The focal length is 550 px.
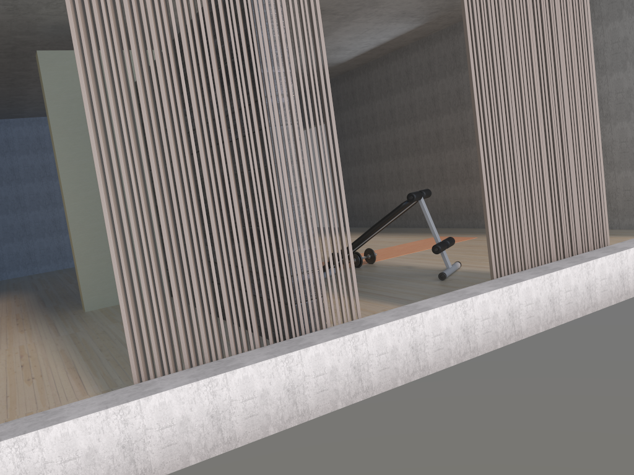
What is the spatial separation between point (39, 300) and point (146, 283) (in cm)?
508

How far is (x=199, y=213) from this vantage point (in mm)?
2332

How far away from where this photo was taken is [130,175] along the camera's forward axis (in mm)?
2160

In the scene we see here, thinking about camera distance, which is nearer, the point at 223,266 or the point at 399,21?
the point at 223,266

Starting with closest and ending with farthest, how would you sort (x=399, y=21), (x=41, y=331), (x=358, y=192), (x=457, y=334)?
(x=457, y=334) → (x=41, y=331) → (x=399, y=21) → (x=358, y=192)

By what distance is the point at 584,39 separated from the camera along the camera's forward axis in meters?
3.52

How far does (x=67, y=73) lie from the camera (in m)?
5.25

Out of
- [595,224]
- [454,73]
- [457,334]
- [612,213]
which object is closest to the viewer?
[457,334]

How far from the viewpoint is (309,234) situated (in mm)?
2568

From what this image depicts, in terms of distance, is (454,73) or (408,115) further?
(408,115)

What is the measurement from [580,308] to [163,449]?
2.45m

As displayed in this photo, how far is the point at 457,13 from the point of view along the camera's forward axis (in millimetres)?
6814

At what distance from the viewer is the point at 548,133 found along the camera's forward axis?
338 cm

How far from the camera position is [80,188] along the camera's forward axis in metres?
5.33

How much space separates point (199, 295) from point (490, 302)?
150 cm

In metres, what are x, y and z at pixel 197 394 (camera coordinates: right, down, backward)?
(-0.46, 0.60, -2.10)

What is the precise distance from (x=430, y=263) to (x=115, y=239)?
147 inches

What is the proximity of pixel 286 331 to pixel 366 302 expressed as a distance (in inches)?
67.4

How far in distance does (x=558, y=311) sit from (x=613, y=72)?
12.0 ft

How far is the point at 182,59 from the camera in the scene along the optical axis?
3991 millimetres

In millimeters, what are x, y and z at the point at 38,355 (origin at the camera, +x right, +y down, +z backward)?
(-1980, 842, -3899)

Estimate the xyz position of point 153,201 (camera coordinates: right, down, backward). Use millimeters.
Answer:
(-659, -146, -2210)

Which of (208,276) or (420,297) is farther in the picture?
(420,297)
